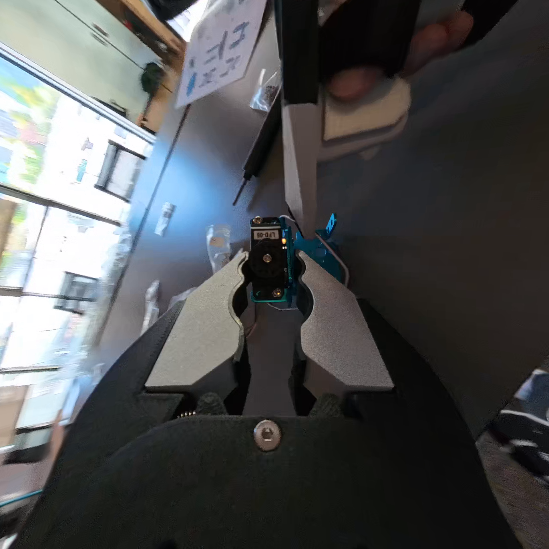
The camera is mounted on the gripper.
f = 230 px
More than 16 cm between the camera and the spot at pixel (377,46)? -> No.
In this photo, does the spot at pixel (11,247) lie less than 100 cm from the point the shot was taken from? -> No.
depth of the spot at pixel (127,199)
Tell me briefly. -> Close to 214.3 cm.
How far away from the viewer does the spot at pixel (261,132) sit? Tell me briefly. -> Looks like 24.3 cm.
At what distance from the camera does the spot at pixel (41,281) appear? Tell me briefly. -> 291.5 cm or so.
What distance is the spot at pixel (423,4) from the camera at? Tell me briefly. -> The depth is 15.9 cm.
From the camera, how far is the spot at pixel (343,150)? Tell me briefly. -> The camera is 11.3 cm from the spot at pixel (343,150).
